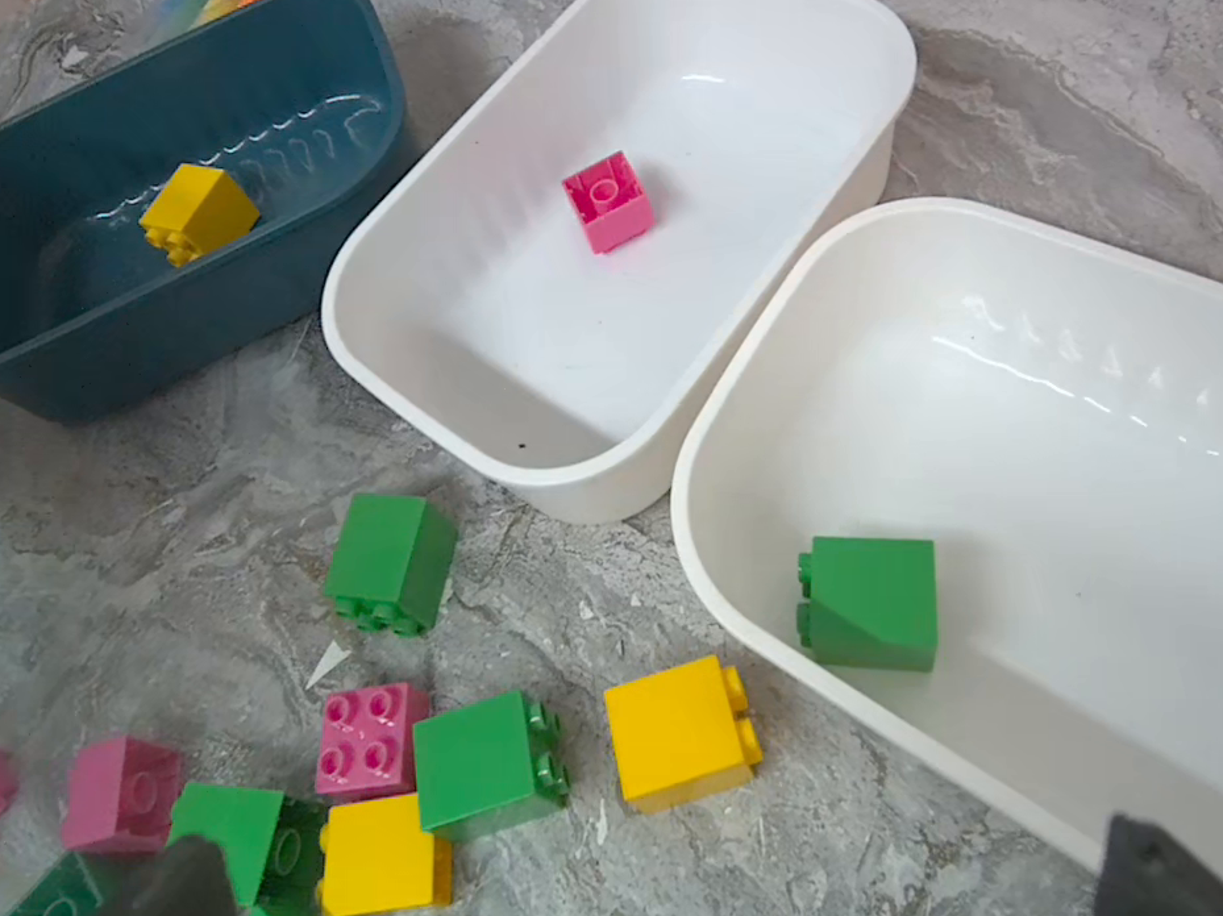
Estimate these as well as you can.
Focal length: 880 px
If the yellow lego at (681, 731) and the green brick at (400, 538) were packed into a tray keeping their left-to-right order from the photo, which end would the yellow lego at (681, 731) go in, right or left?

Right.

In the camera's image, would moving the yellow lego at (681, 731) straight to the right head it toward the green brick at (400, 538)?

No.

